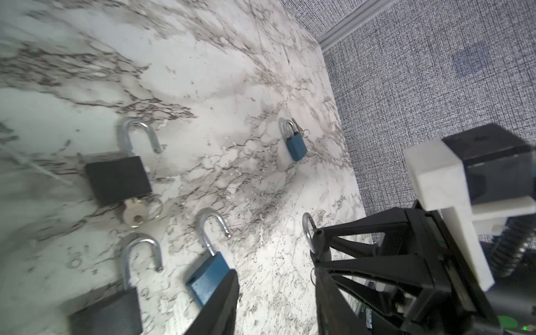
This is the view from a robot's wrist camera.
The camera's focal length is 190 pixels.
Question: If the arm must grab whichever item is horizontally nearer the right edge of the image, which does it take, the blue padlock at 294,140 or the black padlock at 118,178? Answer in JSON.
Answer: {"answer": "the blue padlock"}

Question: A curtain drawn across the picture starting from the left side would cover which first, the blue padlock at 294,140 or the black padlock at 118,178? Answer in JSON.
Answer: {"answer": "the black padlock"}

